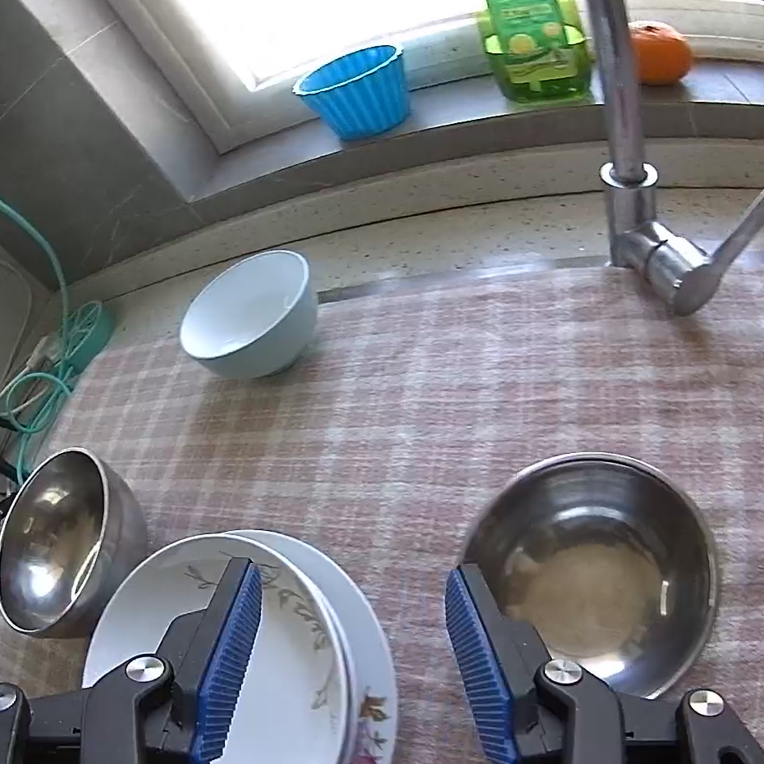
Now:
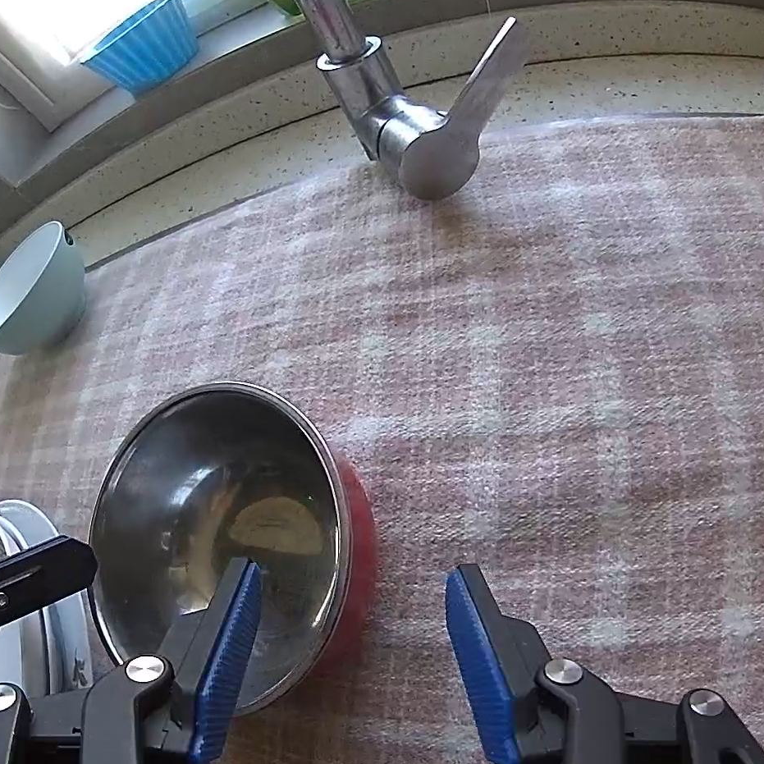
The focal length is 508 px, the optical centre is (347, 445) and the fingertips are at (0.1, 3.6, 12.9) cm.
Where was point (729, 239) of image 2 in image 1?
out of view
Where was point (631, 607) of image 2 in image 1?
out of view
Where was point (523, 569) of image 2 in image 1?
[759, 604]
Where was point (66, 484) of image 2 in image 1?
[317, 520]
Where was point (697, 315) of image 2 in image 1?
out of view
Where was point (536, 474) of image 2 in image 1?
out of view
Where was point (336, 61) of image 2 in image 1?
[620, 181]
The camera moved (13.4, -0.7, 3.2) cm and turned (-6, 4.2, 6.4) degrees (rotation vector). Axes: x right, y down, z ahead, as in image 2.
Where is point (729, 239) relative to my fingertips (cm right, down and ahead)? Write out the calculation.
Same point in image 1: out of view, so can't triangulate
Estimated depth ≈ 16.6 cm
Right of the camera ≈ 17.2 cm
Down from the camera ≈ -9.3 cm
From the fingertips = (right, down, depth) − fingertips = (17.2, -9.3, 16.6) − (0.1, 3.6, 12.9) = (17.1, -12.9, 3.7) cm
Between the fingers? no
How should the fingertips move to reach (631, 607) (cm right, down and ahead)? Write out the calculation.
Same point in image 1: out of view, so can't triangulate
Estimated depth ≈ 14.6 cm
Right of the camera ≈ 9.6 cm
Down from the camera ≈ 5.5 cm
From the fingertips = (right, down, depth) − fingertips = (9.6, 5.5, 14.6) − (0.1, 3.6, 12.9) = (9.5, 1.9, 1.7) cm
Between the fingers? no
